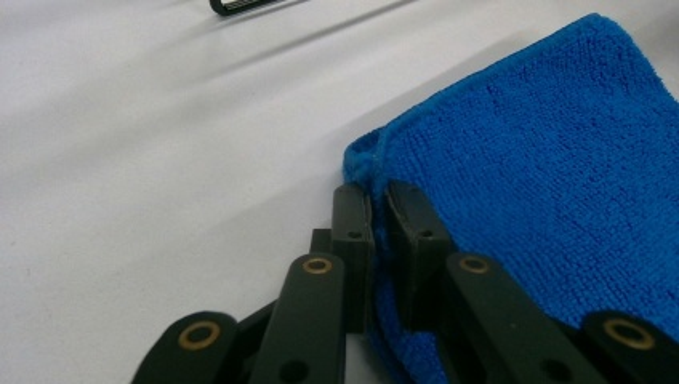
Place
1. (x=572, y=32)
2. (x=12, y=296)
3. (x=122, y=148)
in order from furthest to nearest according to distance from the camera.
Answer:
(x=572, y=32) > (x=122, y=148) > (x=12, y=296)

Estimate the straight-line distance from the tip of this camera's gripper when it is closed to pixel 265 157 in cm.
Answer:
4.1

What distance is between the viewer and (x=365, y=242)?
73 mm

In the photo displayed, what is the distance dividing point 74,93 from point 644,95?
0.695 feet

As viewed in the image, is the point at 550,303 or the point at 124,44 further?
the point at 124,44

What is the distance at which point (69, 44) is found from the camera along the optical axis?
122 millimetres

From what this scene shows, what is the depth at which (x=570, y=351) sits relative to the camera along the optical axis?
4.7cm

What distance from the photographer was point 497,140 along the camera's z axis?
119 mm

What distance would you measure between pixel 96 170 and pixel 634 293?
0.545 feet

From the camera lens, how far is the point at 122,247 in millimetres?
99

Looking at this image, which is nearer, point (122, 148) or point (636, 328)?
point (636, 328)

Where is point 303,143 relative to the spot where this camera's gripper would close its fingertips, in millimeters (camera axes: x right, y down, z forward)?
(-23, -25, 11)

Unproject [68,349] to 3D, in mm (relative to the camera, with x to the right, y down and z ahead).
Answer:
(-69, 40, 88)

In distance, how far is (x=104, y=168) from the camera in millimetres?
107

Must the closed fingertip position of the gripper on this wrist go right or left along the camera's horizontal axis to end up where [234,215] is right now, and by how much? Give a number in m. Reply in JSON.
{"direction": "left", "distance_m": 0.043}

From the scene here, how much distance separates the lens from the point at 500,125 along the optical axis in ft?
0.401

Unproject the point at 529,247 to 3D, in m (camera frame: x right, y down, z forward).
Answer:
(0.056, 0.016, 0.103)

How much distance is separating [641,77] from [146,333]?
0.197m

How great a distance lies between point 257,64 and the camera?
13.4 centimetres

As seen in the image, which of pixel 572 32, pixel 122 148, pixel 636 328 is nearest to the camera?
pixel 636 328

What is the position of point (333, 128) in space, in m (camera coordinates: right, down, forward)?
(-0.002, -0.024, 0.129)

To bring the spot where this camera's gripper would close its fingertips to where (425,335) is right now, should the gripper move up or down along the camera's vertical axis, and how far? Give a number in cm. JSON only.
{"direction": "down", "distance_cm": 2.9}

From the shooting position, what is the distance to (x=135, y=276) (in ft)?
0.319

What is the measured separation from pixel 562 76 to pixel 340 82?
89 mm

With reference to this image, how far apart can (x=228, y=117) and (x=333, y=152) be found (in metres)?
0.039

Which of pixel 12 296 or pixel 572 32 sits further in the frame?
pixel 572 32

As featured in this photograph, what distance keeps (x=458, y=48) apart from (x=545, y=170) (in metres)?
0.074
